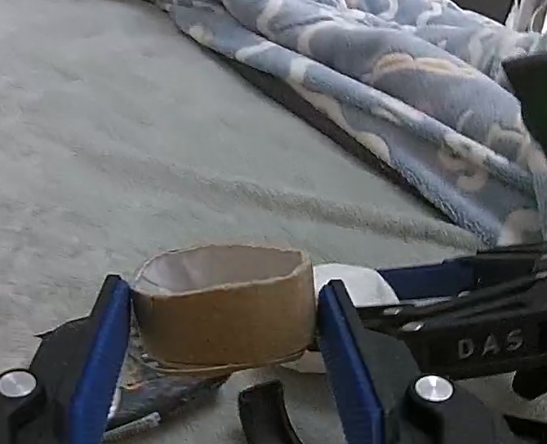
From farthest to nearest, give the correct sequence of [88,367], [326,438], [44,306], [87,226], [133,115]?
[133,115] → [87,226] → [44,306] → [326,438] → [88,367]

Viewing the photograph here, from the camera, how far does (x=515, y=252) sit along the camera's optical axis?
0.225 meters

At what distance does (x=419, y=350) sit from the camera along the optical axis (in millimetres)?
147

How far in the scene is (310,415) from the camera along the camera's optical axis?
21.7cm

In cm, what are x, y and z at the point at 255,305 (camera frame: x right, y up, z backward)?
(-0.4, -1.7, -10.3)

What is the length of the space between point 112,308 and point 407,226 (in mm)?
293

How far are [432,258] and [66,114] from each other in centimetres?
32.1

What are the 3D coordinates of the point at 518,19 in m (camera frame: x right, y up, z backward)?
(1.052, 0.809, -1.800)

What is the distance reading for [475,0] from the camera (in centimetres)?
182.1

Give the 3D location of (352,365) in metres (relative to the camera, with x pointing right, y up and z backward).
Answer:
(0.015, -0.026, -0.088)

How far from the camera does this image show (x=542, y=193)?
1.063ft

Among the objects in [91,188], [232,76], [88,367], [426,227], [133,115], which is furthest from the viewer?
[232,76]

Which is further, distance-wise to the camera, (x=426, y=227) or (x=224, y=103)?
(x=224, y=103)

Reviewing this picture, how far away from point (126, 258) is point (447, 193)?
25.3cm

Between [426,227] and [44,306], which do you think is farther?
[426,227]

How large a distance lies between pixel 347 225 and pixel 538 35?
12.82 inches

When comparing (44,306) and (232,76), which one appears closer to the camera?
(44,306)

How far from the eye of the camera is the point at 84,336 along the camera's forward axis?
0.288ft

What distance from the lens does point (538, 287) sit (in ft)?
0.498

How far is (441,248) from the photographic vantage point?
35.5 centimetres

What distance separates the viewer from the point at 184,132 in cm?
42.5

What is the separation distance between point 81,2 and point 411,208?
0.671 m

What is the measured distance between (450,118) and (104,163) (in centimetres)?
29.2
